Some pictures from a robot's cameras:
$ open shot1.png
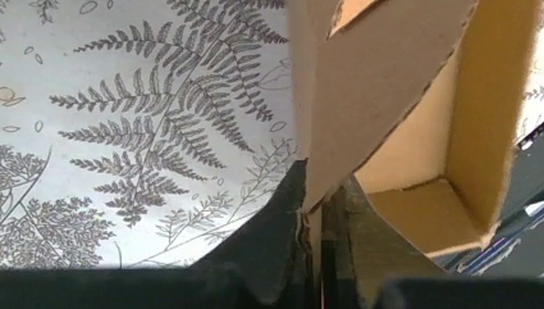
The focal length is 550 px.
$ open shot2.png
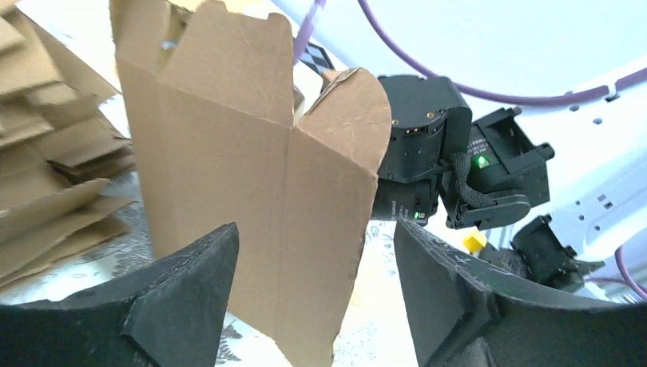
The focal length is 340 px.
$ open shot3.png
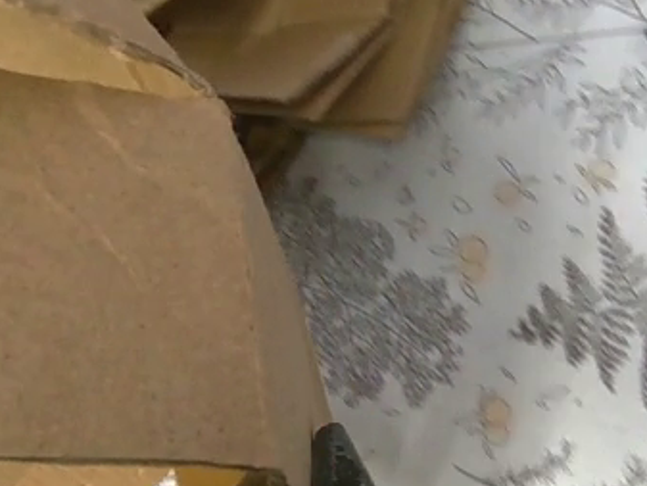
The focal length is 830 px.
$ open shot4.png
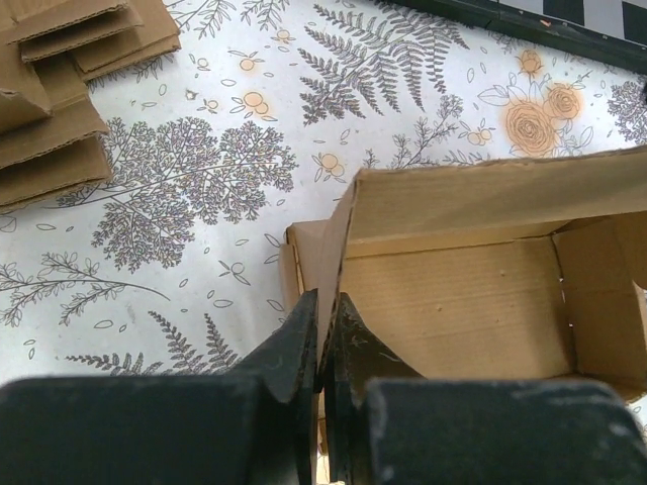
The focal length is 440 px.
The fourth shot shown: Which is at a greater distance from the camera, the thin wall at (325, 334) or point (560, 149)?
Point (560, 149), by depth.

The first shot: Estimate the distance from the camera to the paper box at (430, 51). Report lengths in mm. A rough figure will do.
Close to 95 mm.

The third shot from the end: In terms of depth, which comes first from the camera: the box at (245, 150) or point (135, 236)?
The box at (245, 150), by the look of it.

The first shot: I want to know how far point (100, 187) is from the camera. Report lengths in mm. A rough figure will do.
About 304 mm from the camera.

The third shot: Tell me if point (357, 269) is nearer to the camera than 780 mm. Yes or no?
Yes

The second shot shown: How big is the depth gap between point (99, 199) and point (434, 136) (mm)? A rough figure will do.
62 mm.

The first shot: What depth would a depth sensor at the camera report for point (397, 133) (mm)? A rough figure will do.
About 298 mm.

